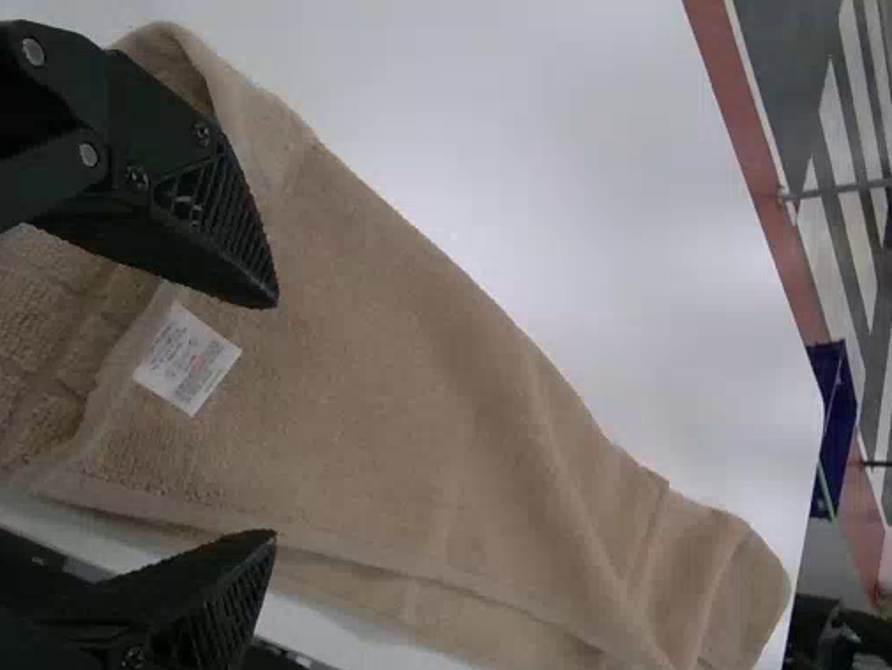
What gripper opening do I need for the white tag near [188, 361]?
1.0 in
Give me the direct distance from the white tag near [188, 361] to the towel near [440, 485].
5.9 in
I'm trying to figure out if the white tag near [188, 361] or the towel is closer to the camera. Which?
the white tag
